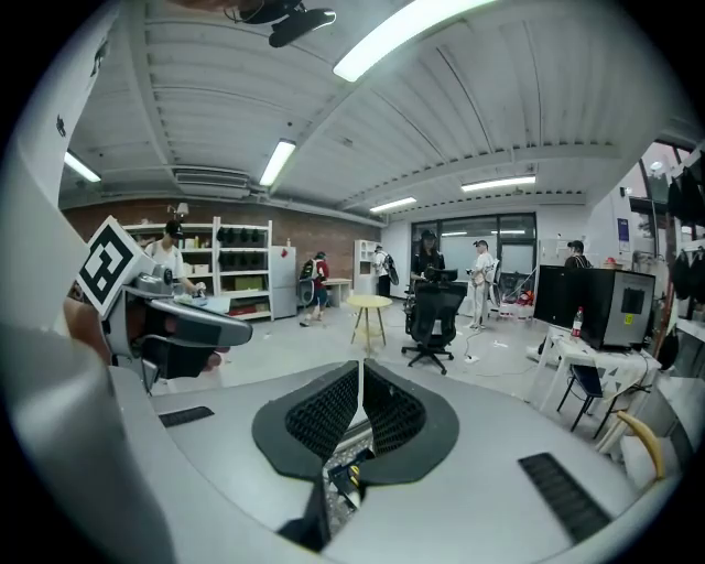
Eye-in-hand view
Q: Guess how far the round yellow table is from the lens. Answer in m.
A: 1.95 m
